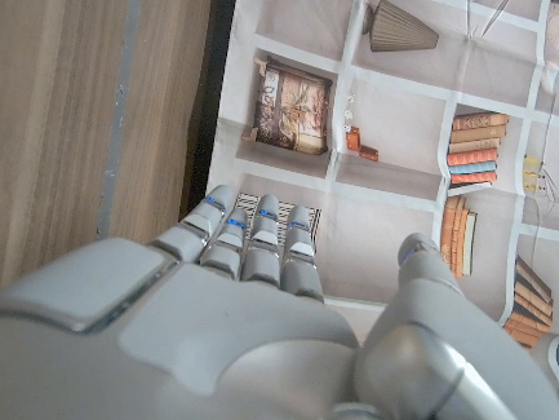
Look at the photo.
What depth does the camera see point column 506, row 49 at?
Point column 506, row 49 lies at roughly 477 millimetres from the camera.
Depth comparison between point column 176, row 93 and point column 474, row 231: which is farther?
Comparing point column 176, row 93 with point column 474, row 231, the object at greater depth is point column 474, row 231.
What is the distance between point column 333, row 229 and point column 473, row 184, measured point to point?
The distance of point column 333, row 229 from point column 473, row 184 is about 265 millimetres.
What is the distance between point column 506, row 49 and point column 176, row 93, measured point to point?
The vector from point column 506, row 49 to point column 176, row 93 has a length of 559 millimetres.
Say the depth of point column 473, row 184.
The scene depth at point column 473, row 184 is 473 millimetres.
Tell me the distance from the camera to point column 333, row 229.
Point column 333, row 229 has a depth from the camera of 448 millimetres.
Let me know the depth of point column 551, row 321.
The distance between the lens and point column 551, row 321 is 482 millimetres.
